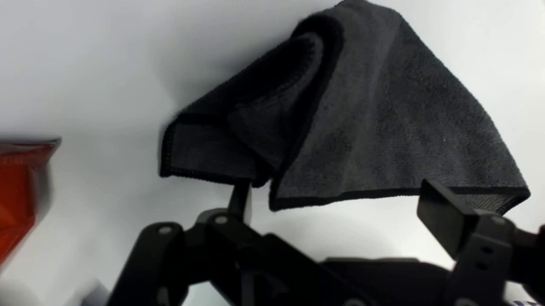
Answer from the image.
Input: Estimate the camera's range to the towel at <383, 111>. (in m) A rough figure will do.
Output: 0.23 meters
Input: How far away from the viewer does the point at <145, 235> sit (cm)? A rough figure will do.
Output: 10 centimeters
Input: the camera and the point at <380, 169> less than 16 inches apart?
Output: yes
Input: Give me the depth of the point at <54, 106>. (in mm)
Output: 183 millimeters
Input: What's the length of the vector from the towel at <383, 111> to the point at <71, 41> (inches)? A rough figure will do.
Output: 8 inches
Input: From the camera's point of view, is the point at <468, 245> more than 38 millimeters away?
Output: yes
